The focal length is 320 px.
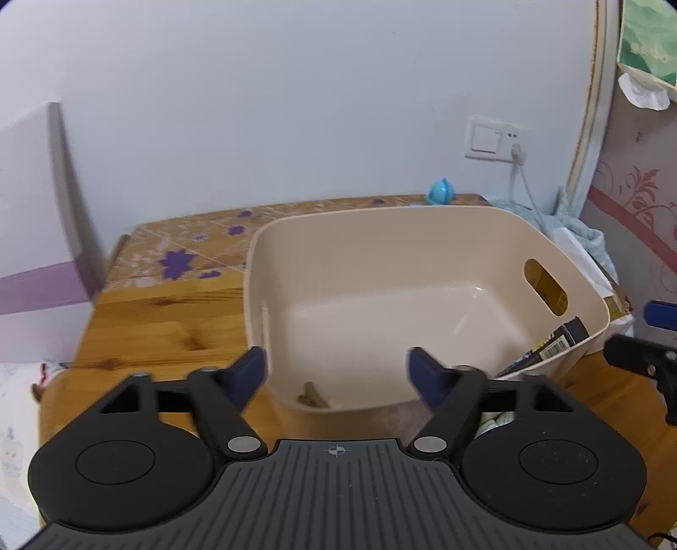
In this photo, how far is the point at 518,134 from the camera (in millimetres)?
578

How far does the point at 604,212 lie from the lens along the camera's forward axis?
610 millimetres

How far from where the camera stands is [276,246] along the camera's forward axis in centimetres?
29.9

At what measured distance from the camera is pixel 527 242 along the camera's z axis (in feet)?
1.033

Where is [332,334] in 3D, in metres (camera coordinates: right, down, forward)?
(-0.006, 0.062, 0.339)

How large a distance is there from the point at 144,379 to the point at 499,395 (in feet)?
0.368

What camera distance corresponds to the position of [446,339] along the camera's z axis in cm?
33.2

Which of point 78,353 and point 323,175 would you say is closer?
point 78,353

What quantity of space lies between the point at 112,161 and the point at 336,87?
1.386 ft

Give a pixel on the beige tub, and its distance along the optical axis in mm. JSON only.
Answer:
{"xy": [423, 220], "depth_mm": 329}

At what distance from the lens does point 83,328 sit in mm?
489

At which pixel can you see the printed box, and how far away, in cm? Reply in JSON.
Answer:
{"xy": [546, 345], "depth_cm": 21.1}

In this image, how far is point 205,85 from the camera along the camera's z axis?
0.409 m

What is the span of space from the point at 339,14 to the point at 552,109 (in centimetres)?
54.1

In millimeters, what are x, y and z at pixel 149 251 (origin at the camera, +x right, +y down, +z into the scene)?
(-313, -44, 455)

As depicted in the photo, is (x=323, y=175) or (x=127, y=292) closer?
(x=127, y=292)

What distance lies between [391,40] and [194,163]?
405 mm

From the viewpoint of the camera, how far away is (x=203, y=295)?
380 mm

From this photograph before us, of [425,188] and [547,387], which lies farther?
[425,188]
